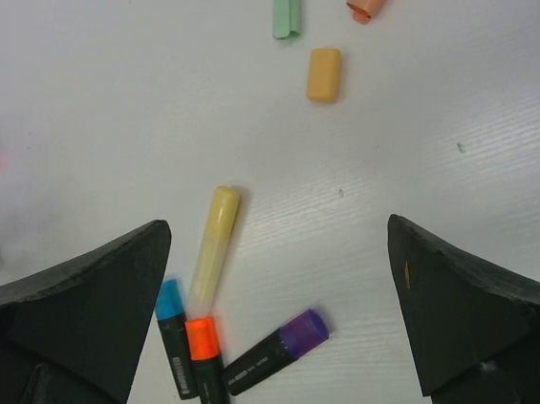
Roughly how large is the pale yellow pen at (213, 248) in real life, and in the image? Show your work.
True size ≈ 12.2 cm
Opposite edges: (195, 318), (229, 187)
Size in pixels = √((229 - 195)² + (318 - 187)²) = 135 px
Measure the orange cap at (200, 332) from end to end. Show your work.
True size ≈ 3.4 cm
Opposite edges: (198, 318), (206, 358)
Size in pixels = √((206 - 198)² + (358 - 318)²) = 41 px
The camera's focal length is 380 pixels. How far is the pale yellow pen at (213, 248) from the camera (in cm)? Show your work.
Depth = focal length · true size / size in pixels = 380 · 12.2 / 135 = 34.3 cm
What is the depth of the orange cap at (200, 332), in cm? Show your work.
Depth = focal length · true size / size in pixels = 380 · 3.4 / 41 = 31.5 cm
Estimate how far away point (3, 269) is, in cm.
46.1
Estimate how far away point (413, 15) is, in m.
0.279
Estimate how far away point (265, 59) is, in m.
0.329
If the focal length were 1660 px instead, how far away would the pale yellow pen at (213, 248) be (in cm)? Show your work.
Depth = focal length · true size / size in pixels = 1660 · 12.2 / 135 = 150.0 cm
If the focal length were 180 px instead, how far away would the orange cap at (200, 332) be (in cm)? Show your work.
Depth = focal length · true size / size in pixels = 180 · 3.4 / 41 = 14.9 cm
